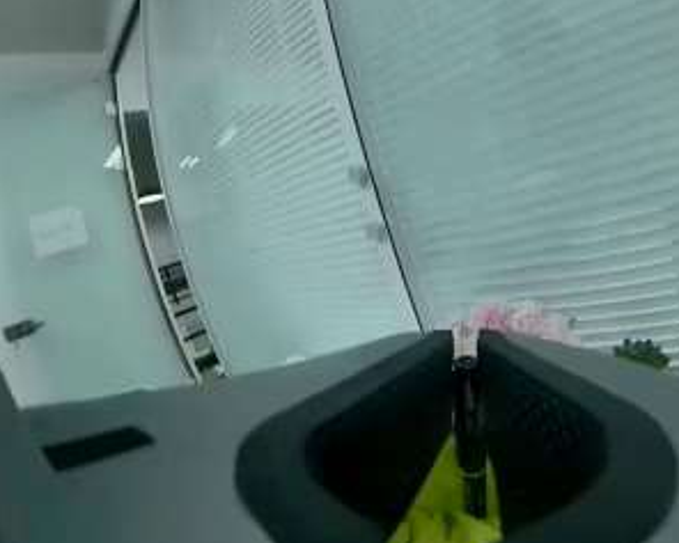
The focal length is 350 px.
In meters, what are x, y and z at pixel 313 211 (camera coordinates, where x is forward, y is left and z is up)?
(0.709, 0.054, 0.115)

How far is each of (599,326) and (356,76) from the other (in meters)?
0.538

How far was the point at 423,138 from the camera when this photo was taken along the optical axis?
476 millimetres

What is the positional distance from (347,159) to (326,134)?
0.227 feet

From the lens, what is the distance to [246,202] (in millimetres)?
913

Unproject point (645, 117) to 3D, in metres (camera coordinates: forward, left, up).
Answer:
(0.247, -0.323, 0.152)

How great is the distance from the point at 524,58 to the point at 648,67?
0.506 feet

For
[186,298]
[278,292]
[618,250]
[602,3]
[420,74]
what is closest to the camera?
[602,3]

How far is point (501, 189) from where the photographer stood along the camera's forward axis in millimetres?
415

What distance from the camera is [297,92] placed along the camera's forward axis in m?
0.643

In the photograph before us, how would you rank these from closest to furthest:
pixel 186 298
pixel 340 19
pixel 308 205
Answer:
pixel 340 19 → pixel 308 205 → pixel 186 298

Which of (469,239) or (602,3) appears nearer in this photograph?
(602,3)

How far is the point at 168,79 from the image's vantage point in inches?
45.78

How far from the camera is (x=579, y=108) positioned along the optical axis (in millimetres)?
300

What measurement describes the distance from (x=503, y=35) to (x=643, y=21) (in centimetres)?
17.7

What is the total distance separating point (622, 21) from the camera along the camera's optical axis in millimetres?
220

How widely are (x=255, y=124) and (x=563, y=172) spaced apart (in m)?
0.681

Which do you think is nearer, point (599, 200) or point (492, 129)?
point (599, 200)

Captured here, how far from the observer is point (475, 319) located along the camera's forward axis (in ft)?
1.475

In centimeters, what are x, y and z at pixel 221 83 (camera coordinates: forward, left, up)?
(87.0, 34.3, 46.8)

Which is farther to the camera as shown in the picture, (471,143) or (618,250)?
(471,143)

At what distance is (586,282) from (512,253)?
10.9 centimetres

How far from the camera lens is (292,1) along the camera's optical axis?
0.586 metres
